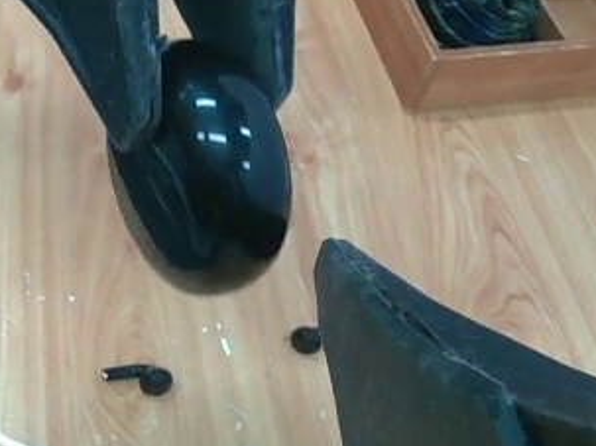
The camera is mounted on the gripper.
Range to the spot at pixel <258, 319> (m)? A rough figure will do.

0.39 m

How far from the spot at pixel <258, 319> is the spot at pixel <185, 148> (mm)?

266 mm

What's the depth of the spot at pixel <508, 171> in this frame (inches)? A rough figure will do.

19 in

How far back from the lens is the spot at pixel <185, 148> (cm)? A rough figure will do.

13 cm

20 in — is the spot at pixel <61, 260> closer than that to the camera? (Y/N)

Y

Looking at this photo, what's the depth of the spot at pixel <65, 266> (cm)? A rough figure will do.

38 cm

